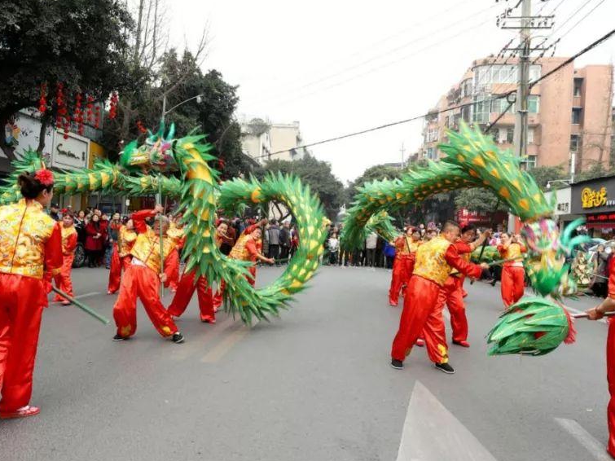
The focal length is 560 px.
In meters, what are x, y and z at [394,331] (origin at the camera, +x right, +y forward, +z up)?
(1.16, 7.54, -1.35)

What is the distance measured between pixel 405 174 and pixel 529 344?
4.97 meters

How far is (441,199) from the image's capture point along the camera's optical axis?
38.8 meters

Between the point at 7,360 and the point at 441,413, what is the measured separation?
3.07 m

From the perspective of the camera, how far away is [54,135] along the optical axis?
19.5 meters

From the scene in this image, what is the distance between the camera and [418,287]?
5.39m

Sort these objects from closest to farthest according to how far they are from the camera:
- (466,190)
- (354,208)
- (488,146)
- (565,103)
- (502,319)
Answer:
(502,319) → (488,146) → (354,208) → (466,190) → (565,103)

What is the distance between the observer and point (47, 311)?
25.2 ft

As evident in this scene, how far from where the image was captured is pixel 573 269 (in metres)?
4.76

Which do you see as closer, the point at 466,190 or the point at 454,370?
the point at 454,370

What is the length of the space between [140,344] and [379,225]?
28.1ft

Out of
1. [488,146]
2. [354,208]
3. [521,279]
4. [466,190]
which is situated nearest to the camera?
[488,146]

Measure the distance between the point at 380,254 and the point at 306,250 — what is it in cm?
1467

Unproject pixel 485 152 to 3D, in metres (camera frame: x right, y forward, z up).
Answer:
(1.61, 5.16, 0.70)

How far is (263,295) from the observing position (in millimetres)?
7396

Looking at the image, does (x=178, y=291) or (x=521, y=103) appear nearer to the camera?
(x=178, y=291)

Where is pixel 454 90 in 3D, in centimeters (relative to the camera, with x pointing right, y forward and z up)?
(1198, 4637, 1145)

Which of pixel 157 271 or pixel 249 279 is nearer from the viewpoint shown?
pixel 157 271

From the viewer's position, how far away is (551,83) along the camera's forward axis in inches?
1620

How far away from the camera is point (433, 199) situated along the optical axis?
39714 mm

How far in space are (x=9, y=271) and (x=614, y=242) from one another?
38.1 ft

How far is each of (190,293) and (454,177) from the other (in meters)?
3.48

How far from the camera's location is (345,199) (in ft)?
182
